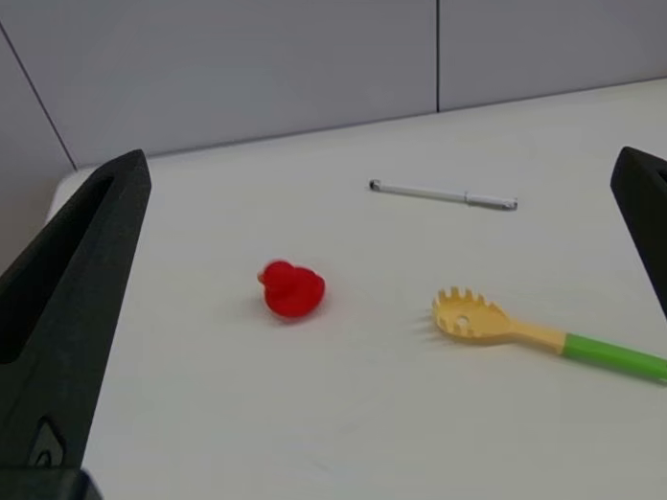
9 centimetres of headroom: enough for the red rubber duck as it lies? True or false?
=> True
